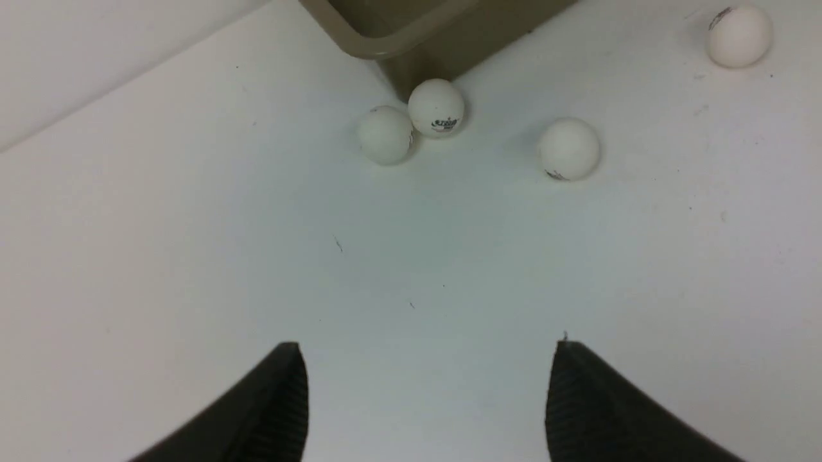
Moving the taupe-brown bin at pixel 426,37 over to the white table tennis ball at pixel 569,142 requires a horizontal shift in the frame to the right.
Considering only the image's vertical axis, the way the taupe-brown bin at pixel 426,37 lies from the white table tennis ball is up.
